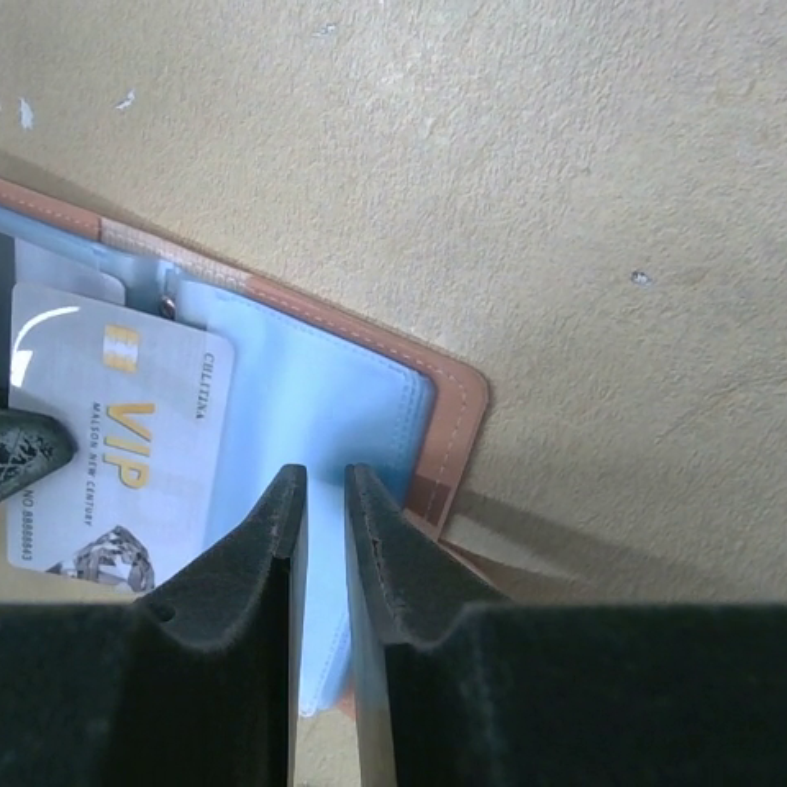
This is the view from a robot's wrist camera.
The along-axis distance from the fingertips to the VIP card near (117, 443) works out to 0.023 m.
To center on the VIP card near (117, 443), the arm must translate left.
